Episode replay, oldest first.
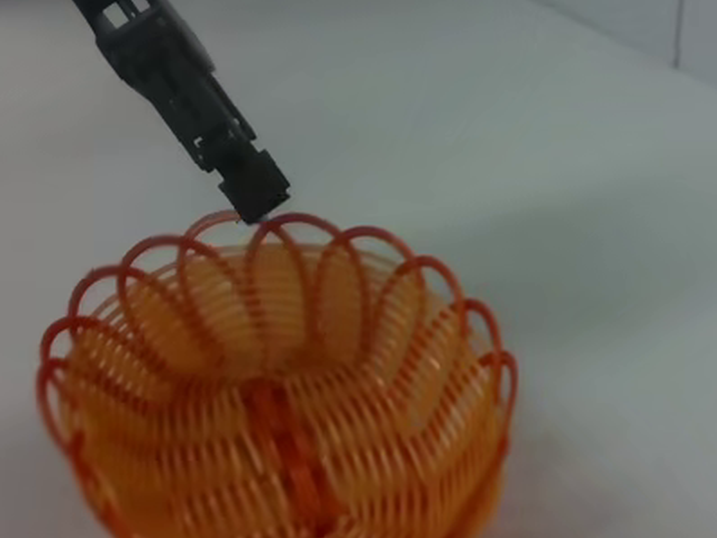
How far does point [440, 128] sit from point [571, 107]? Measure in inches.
2.8 in.
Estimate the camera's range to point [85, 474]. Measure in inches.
12.0 in.
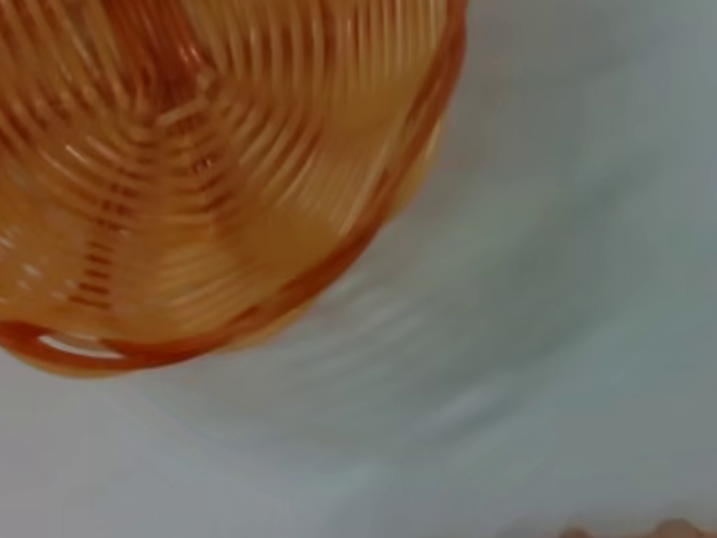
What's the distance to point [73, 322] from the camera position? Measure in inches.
7.1 in.
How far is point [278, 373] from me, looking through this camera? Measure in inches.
8.4 in.
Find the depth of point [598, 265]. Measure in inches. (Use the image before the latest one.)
17.3 in.
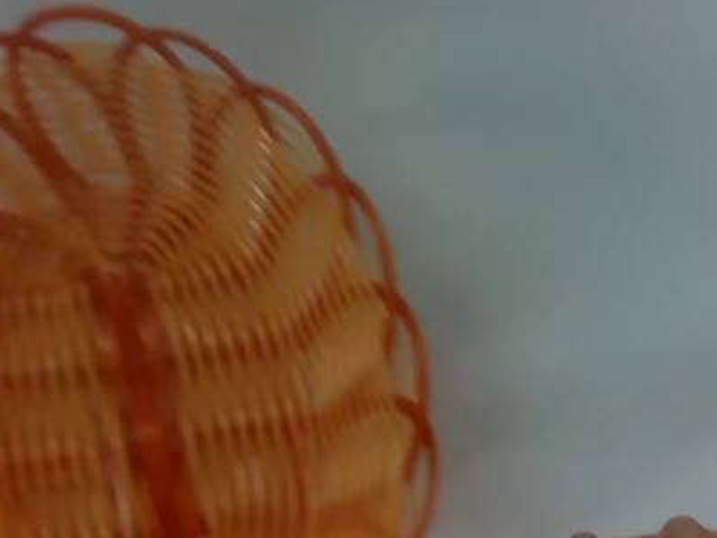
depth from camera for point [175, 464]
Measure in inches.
10.8 in.
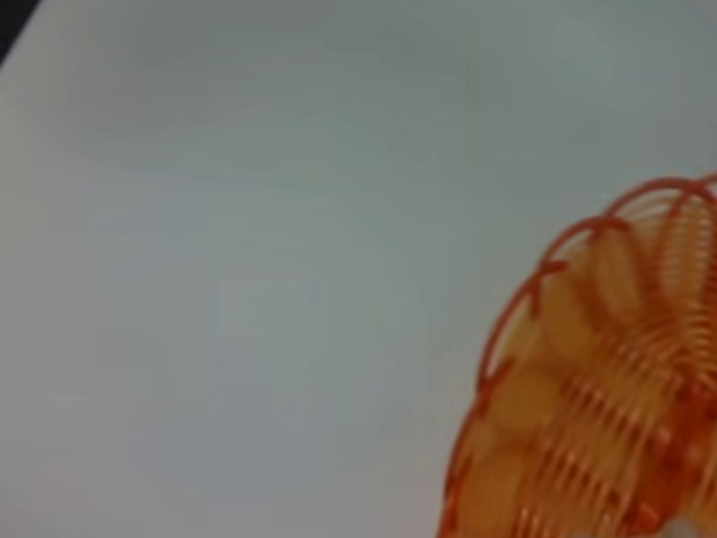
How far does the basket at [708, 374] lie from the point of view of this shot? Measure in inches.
12.7 in.
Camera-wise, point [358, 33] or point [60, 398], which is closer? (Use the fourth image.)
Point [60, 398].
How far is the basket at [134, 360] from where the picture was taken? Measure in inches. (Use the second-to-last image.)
11.0 in.
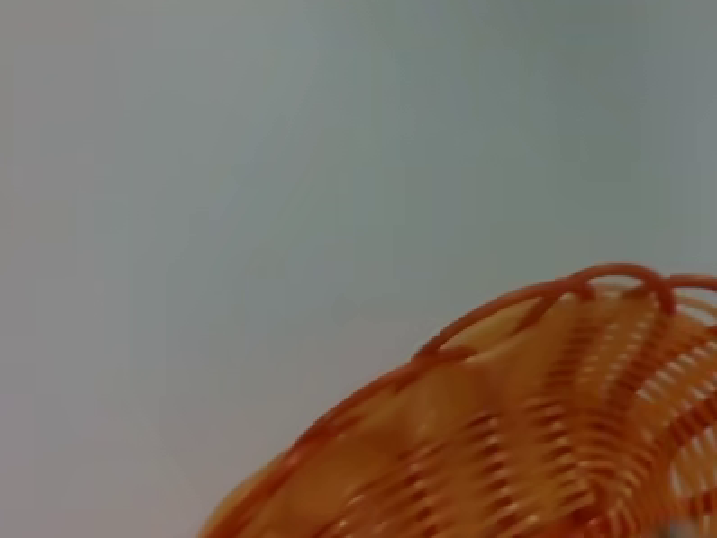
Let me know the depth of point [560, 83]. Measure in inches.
11.5 in.
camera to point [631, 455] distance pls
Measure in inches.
10.5 in.
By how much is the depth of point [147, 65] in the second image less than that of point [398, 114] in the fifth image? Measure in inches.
2.5 in.
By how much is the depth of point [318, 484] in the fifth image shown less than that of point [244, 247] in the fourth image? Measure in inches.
4.8 in.
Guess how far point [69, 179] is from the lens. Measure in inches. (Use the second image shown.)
8.1 in.
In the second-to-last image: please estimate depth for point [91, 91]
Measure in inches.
14.1 in.
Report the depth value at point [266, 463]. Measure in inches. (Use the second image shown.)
8.3 in.
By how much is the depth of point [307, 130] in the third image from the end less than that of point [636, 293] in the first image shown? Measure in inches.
4.1 in.
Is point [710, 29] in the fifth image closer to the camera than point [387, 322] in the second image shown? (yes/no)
No.
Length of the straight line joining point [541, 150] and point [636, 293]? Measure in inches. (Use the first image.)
5.0 in.
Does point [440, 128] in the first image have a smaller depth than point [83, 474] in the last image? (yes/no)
No.
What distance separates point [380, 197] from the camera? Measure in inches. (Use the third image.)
12.4 in.
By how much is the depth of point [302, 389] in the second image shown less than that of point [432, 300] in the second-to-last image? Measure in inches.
5.1 in.
